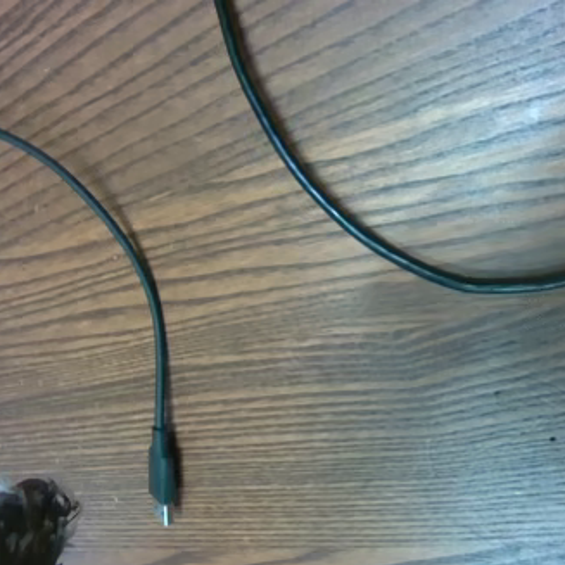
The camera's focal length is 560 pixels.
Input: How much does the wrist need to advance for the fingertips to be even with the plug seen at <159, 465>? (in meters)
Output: Approx. 0.130 m.
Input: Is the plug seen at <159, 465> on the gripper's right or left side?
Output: Left.
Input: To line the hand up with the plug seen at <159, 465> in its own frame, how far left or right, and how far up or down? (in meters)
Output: 0.087 m to the left, then 0.101 m down.
